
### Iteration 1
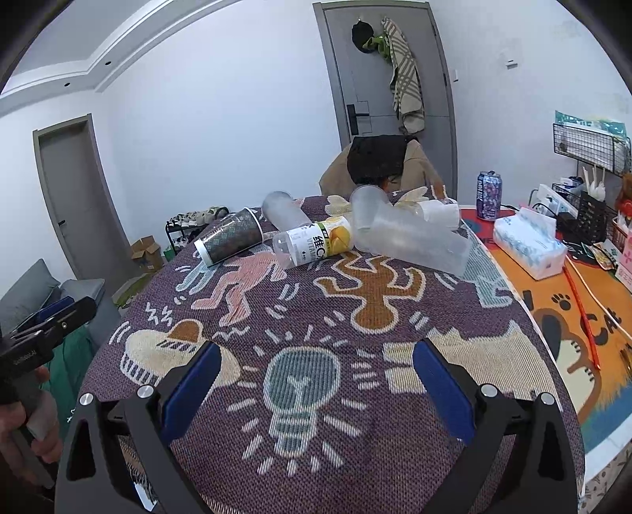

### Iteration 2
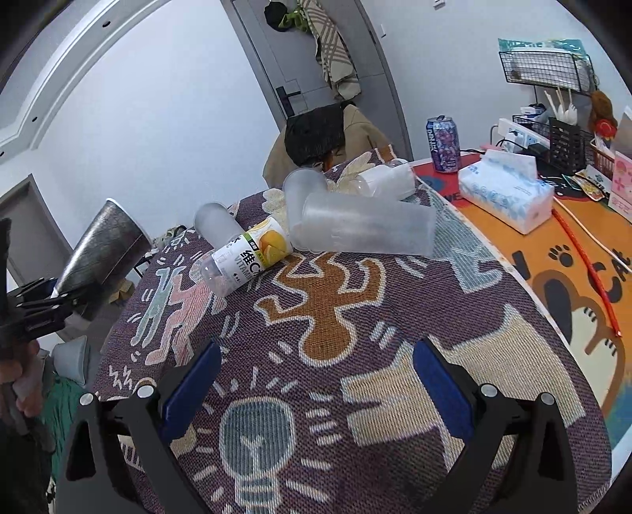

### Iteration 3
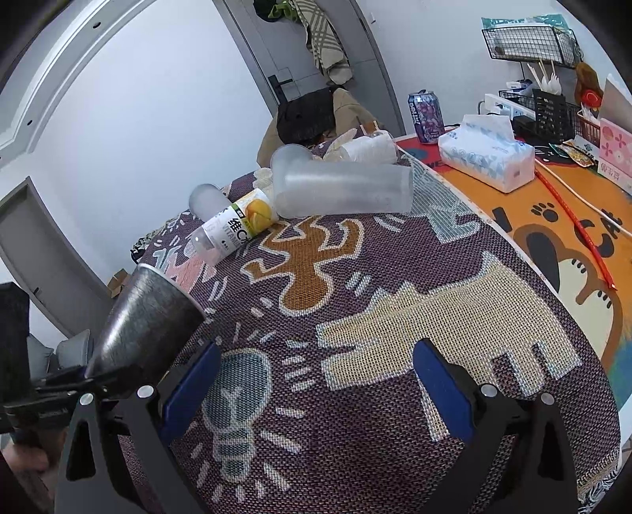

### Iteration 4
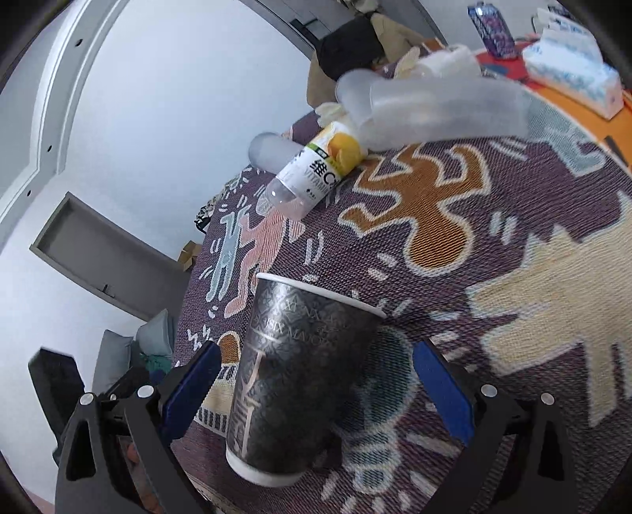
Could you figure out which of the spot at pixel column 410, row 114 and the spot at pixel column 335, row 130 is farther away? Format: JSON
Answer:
{"answer": "spot at pixel column 335, row 130"}
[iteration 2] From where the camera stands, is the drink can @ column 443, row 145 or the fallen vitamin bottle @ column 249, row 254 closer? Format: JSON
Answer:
{"answer": "fallen vitamin bottle"}
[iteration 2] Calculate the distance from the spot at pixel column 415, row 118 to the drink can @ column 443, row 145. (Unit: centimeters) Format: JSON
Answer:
{"answer_cm": 129.3}
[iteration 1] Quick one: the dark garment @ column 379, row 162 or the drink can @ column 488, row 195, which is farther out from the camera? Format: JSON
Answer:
{"answer": "dark garment"}
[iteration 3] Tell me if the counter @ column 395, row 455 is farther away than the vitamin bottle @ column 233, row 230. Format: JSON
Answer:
{"answer": false}
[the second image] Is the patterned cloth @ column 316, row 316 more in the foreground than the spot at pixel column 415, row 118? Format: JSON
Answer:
{"answer": true}
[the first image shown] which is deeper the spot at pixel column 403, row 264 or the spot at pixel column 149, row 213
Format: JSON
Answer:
{"answer": "spot at pixel column 149, row 213"}
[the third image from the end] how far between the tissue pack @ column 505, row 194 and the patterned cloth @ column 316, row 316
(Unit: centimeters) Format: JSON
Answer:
{"answer_cm": 28.9}
